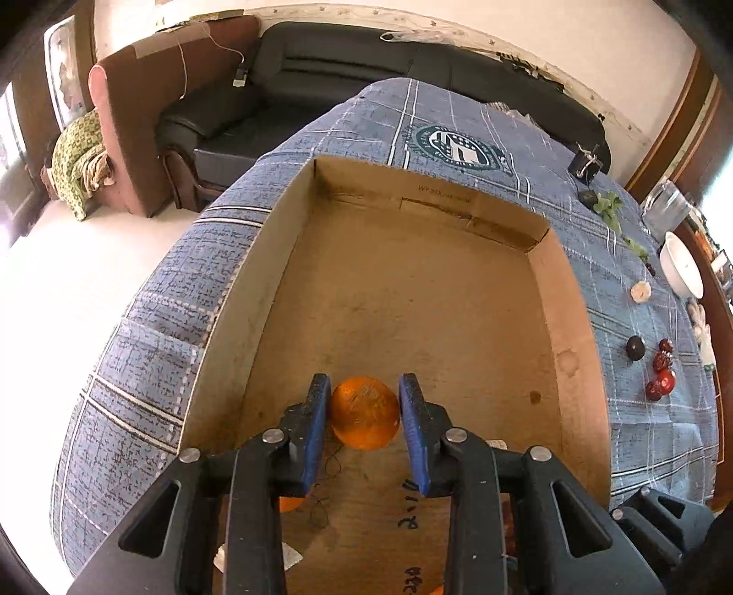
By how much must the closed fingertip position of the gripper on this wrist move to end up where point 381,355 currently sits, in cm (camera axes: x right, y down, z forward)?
(0.9, -1.0, 1.6)

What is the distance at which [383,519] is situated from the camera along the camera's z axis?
0.102 metres

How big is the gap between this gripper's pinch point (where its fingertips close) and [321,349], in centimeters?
2.9

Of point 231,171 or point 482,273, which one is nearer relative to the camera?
point 482,273

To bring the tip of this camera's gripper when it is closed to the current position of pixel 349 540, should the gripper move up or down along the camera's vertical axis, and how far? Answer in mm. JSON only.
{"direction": "down", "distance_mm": 70}

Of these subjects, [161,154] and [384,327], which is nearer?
[384,327]

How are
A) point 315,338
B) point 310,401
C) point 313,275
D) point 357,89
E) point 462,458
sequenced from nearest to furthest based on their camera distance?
1. point 462,458
2. point 310,401
3. point 315,338
4. point 313,275
5. point 357,89

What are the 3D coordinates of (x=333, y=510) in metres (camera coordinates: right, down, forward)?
(-0.014, 0.090, 0.102)

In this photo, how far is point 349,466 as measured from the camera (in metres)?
0.114

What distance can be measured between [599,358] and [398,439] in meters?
0.134

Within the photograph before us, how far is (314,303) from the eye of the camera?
0.515 ft

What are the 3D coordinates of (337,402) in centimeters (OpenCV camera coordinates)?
(-1.1, 3.8, 10.8)

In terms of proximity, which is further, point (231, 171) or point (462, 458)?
point (231, 171)

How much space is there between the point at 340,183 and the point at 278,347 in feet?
0.423

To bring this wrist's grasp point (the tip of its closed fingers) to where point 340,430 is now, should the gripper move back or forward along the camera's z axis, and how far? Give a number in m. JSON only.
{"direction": "back", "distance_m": 0.025}

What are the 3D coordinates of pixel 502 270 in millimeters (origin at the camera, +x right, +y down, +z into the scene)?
(106, -29, 198)

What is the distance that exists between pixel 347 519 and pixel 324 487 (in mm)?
19

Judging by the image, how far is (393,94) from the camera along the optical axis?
1.242ft

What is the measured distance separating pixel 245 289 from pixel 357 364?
0.067 metres

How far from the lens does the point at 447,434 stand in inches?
3.06

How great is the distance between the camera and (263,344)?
140 millimetres

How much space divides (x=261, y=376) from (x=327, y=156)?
0.504 ft

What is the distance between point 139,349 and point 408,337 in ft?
0.505

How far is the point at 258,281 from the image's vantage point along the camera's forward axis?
0.451ft

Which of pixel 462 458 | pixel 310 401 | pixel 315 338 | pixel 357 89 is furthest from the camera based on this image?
pixel 357 89

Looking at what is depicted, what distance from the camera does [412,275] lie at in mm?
179

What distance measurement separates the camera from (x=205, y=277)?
0.149m
